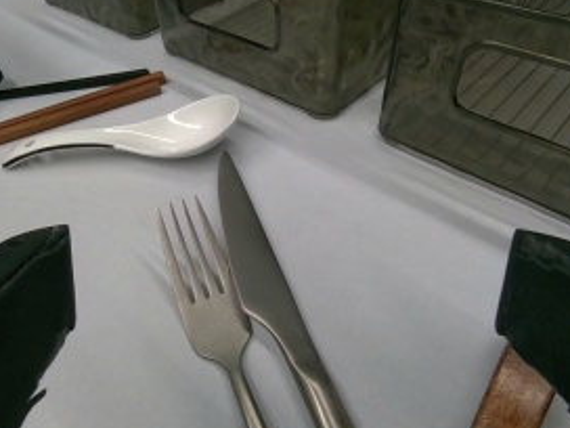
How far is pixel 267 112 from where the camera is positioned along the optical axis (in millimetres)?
260

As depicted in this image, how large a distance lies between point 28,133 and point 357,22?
0.636ft

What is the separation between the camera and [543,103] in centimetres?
25.4

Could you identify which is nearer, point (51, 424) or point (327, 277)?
point (51, 424)

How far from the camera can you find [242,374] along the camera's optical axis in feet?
0.499

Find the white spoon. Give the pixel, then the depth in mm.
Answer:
[139,135], 230 mm

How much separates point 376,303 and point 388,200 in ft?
0.179

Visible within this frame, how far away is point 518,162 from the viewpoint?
0.200m

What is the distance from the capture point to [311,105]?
0.251 m

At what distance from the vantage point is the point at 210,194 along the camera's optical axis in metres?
0.215

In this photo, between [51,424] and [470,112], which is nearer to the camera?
[51,424]

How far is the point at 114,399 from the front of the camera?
0.148m

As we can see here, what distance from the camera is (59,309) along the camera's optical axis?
7.6 cm

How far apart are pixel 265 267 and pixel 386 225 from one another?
0.056 metres

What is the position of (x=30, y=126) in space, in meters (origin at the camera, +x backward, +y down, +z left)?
(-0.252, -0.051, 0.149)

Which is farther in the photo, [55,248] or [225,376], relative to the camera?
[225,376]

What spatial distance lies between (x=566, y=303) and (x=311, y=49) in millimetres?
180

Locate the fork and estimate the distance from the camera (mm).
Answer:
(210, 296), 174 mm

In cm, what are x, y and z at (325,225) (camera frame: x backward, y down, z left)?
(-20.0, 0.5, -1.7)
